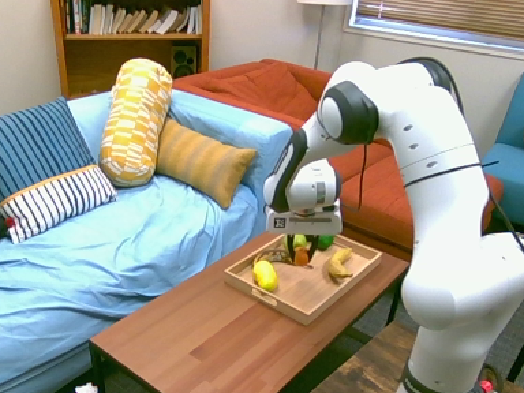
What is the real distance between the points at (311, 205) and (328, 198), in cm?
4.0
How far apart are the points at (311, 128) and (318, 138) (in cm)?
2.8
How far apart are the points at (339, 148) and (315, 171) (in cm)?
18.3
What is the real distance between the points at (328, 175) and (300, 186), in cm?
7.2
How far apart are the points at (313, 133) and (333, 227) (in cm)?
39.0
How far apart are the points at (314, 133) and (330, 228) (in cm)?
39.4
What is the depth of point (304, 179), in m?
1.248
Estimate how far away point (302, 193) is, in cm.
124.4
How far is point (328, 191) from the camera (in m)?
1.254
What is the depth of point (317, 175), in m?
1.257
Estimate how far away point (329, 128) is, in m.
1.057
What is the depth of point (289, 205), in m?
1.251
